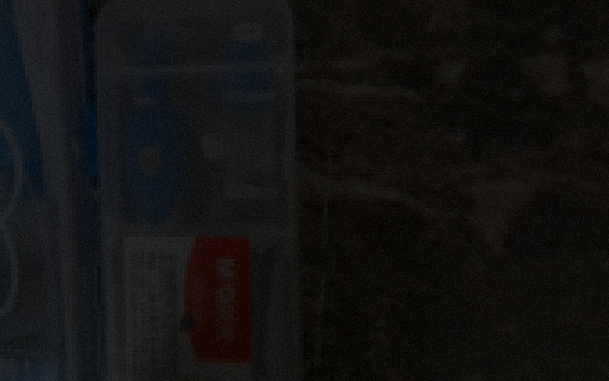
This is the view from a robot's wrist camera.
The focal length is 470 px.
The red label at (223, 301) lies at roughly 3.7 inches from the camera.
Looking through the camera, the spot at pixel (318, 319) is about 4.4 inches away.
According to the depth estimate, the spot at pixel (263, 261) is 3.7 inches from the camera.
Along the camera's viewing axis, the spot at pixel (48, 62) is 3.6 inches out.
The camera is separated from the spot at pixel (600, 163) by 4.4 inches.
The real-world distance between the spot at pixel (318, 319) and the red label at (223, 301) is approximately 1.1 inches.
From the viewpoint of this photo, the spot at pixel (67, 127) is 3.7 inches away.
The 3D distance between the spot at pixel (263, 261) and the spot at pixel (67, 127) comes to 2.0 inches.
